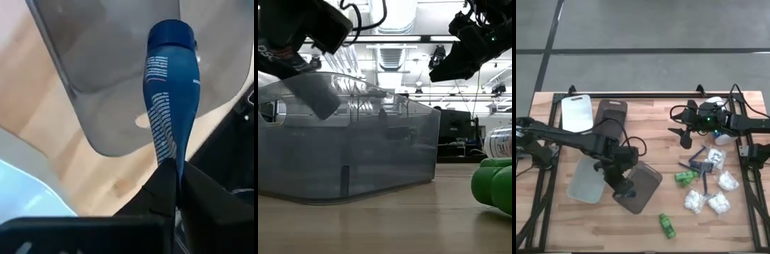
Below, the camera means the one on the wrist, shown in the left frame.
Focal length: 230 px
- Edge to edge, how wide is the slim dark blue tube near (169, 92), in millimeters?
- 27 millimeters
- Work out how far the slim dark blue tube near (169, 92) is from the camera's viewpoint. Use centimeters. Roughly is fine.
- Its depth is about 11 centimeters.
